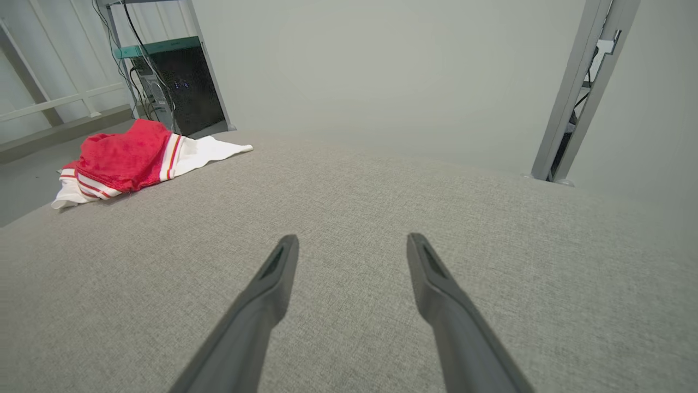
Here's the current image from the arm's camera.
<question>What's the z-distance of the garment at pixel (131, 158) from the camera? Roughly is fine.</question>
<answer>0.35 meters</answer>
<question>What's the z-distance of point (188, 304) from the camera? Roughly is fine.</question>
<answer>0.19 meters</answer>
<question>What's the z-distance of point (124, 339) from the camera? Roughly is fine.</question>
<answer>0.17 meters</answer>
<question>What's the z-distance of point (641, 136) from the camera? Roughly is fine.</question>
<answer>0.43 meters</answer>
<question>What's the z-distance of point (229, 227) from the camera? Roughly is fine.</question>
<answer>0.25 meters</answer>
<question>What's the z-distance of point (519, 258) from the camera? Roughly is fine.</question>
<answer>0.20 meters</answer>
